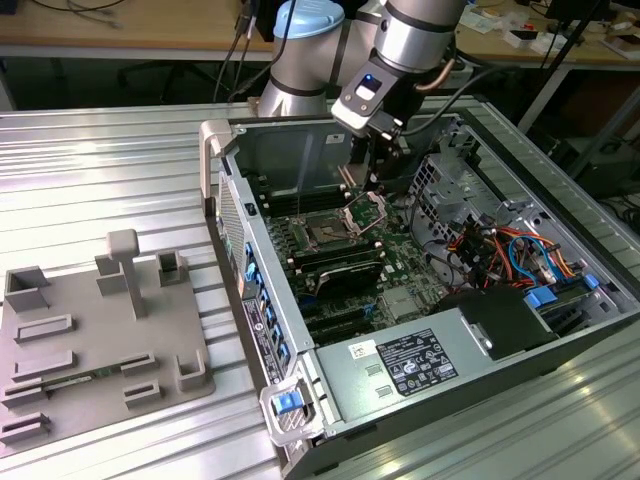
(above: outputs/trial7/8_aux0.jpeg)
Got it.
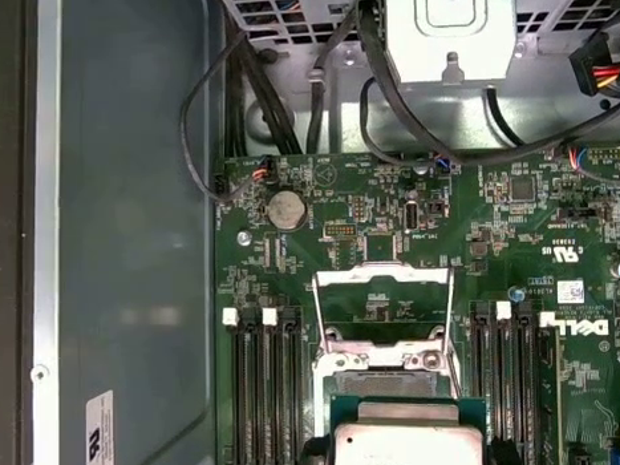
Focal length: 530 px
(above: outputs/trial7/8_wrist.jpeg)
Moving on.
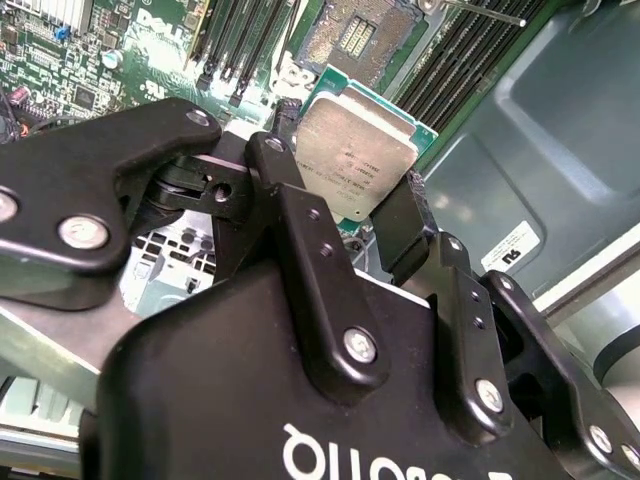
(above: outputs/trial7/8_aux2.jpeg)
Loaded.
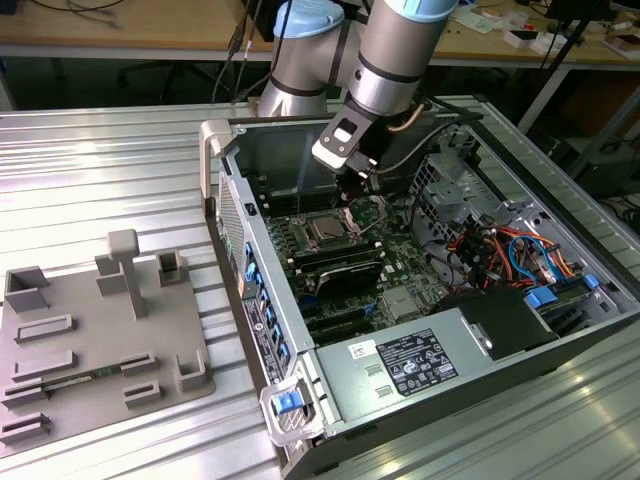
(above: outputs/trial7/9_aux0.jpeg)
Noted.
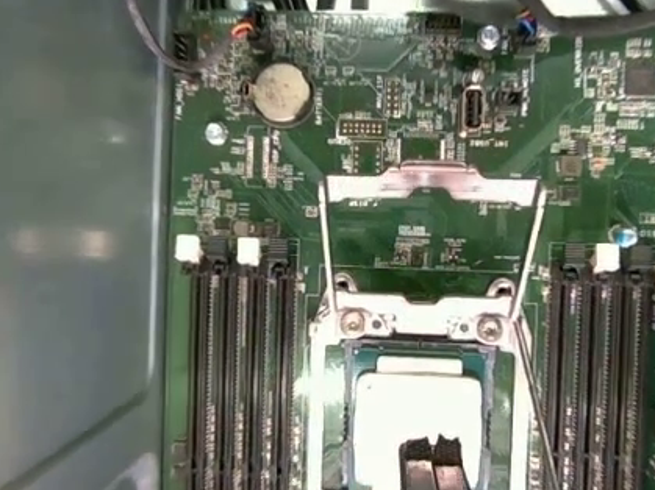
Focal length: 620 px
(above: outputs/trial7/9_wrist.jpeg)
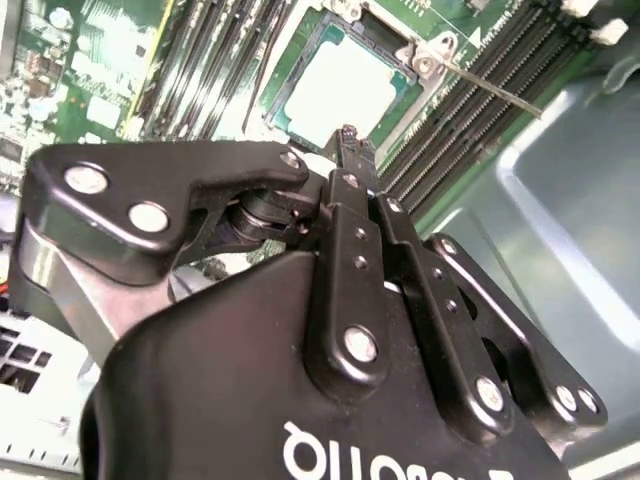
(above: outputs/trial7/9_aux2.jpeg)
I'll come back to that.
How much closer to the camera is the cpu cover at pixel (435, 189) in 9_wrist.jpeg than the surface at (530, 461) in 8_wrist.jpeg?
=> 4.8 centimetres
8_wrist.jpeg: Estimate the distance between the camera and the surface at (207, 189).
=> 26.0 centimetres
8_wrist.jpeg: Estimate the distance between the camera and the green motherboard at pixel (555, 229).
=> 26.1 centimetres
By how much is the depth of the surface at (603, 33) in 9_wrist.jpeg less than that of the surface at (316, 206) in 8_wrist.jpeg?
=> 8.5 centimetres
